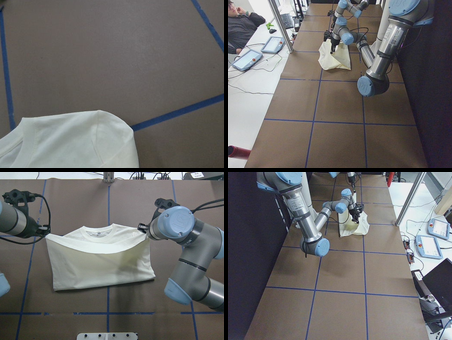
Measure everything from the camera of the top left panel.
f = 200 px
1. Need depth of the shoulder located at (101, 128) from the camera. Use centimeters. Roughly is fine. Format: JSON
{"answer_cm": 32}
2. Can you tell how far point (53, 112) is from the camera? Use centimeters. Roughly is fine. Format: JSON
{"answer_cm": 35}
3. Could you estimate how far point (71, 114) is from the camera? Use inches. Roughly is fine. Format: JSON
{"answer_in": 13}
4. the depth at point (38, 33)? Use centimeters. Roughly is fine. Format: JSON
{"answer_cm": 41}
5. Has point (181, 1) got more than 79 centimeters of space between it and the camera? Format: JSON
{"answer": false}
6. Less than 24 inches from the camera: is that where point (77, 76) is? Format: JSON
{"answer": true}
